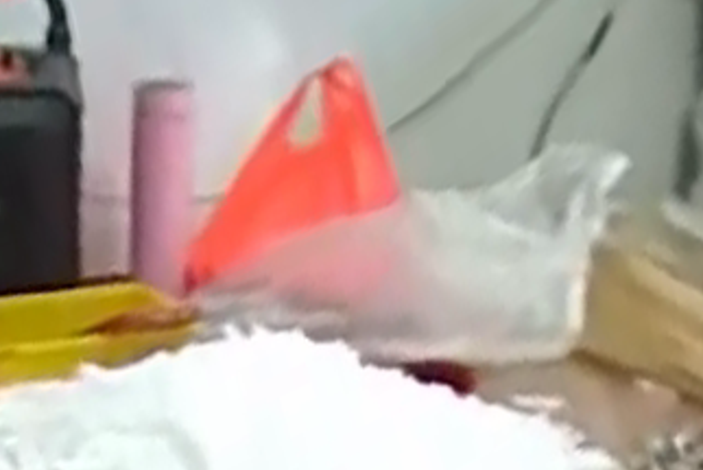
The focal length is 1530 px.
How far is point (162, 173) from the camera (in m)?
1.546
